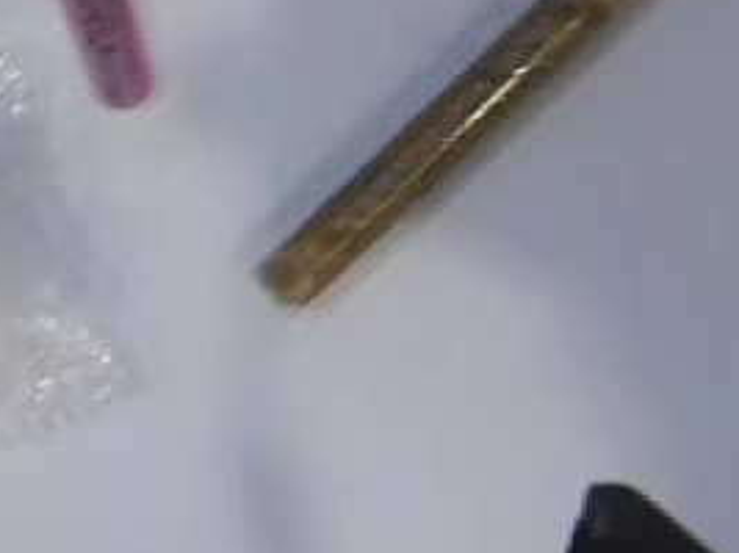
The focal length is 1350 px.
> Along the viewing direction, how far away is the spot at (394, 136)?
30.8 cm
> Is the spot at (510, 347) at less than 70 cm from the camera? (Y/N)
Y
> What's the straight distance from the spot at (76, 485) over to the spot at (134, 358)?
3.3 cm
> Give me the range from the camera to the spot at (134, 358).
31.4 cm
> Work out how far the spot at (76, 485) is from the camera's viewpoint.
31.5 cm
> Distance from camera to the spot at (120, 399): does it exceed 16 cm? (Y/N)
Y
